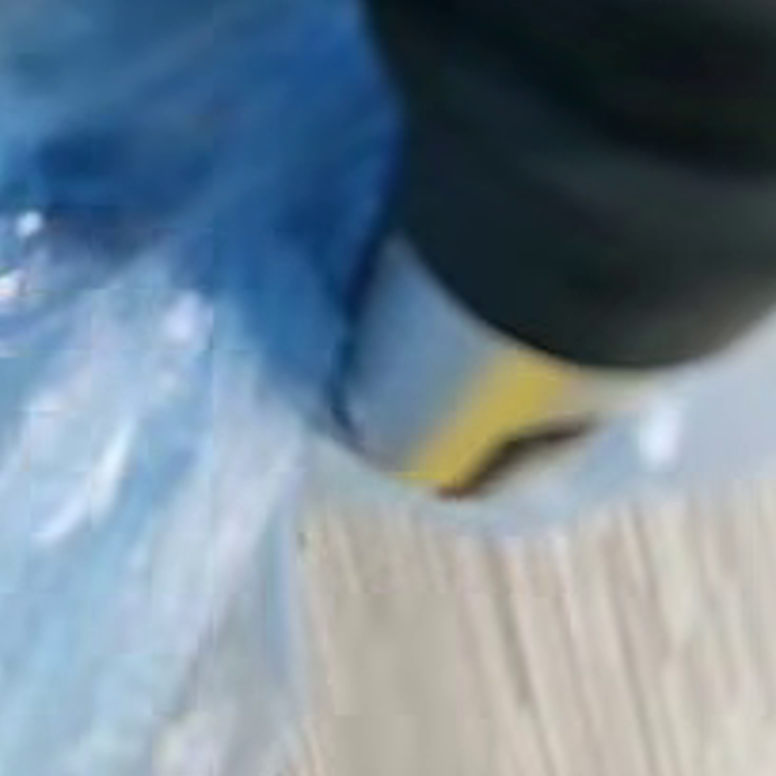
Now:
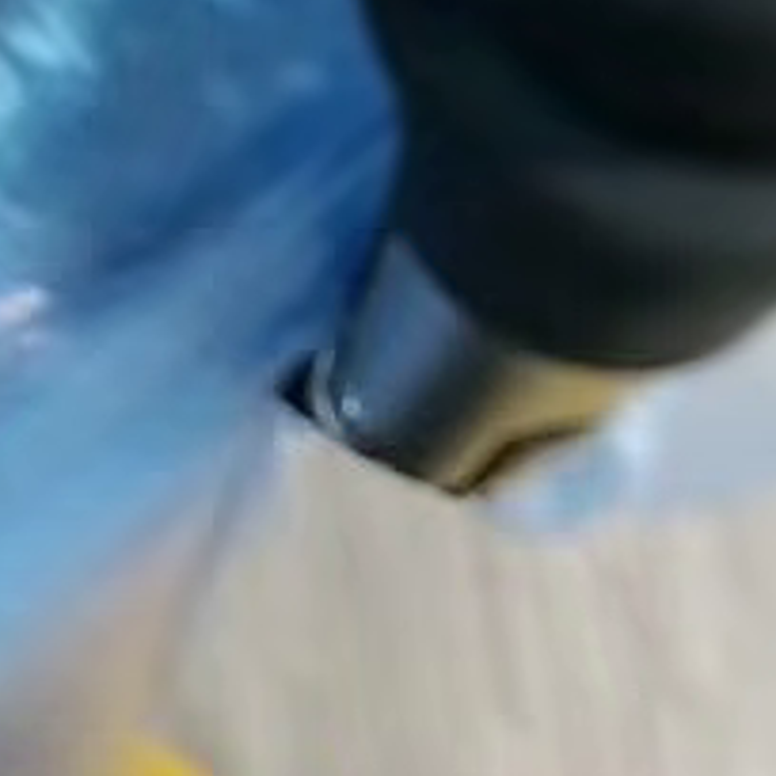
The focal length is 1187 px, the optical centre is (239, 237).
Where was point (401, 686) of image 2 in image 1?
[439, 691]
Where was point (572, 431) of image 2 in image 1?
on the gripper
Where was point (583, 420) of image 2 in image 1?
on the gripper
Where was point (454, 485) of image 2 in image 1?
on the gripper
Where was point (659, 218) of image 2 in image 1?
on the gripper
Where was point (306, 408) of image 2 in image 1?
on the gripper
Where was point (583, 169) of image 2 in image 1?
on the gripper
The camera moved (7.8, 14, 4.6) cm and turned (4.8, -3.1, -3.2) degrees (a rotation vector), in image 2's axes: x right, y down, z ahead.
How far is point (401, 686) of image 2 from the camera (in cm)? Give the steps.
In image 1: (439, 691)
Lens distortion: small
Corrected for the turn = (439, 691) rotated by (-4.8, 3.1, 3.2) degrees = (485, 827)
Parallax in y = 827 - 686 = 141 px
Pixels from centre = 827 - 237 = 590 px
Depth = (focal length × move down - pixels from centre × move ahead) / parallax = (1187 × 14 - 590 × 4.6) / 141 = (16618 - 2714) / 141 = 13904 / 141 = 98.6 cm
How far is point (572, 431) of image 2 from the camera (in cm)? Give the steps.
In image 1: it moves with the camera, so can't triangulate
Depth ≈ 9.8 cm
